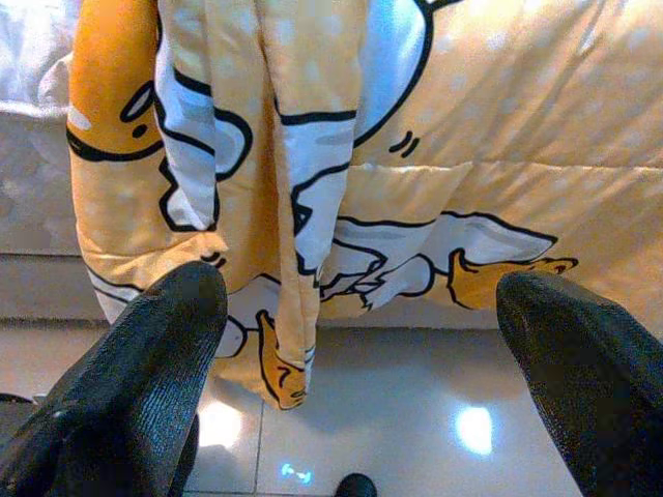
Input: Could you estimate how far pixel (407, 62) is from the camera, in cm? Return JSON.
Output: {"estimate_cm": 27.0}
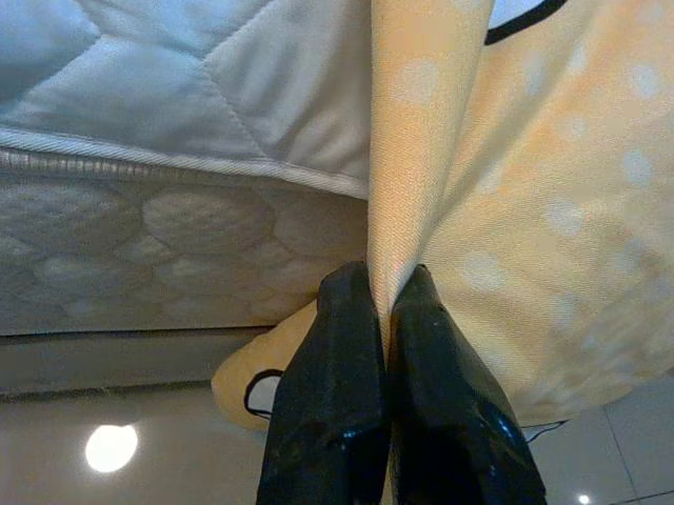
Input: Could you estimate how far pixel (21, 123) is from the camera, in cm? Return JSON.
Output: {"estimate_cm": 17.5}
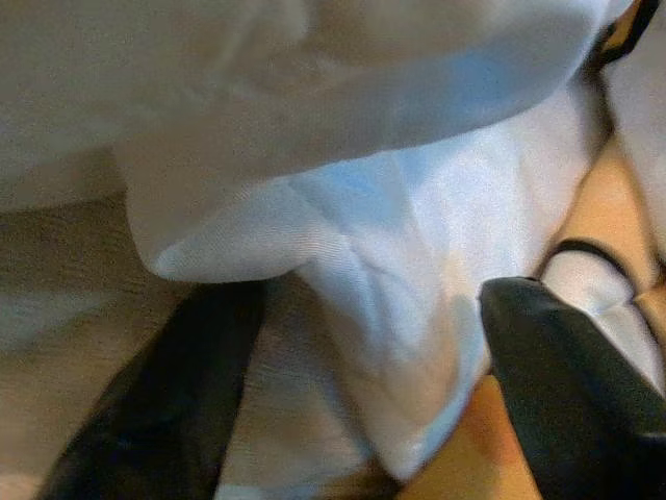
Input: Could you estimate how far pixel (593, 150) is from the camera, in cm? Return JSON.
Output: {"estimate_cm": 15.7}
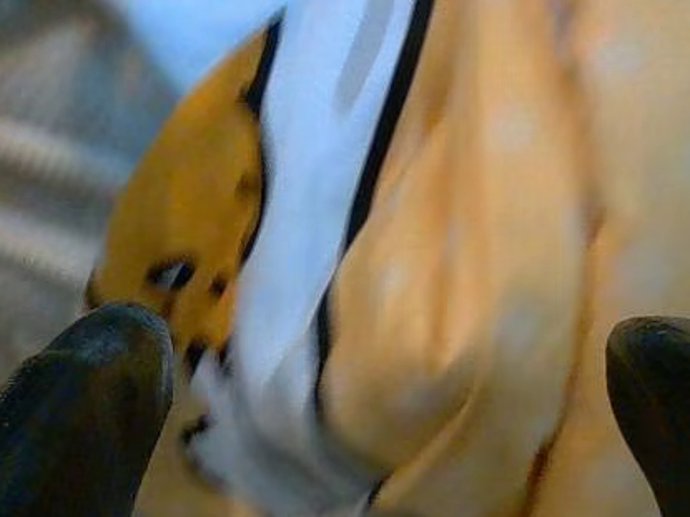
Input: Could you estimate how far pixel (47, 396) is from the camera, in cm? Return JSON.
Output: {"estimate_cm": 7.0}
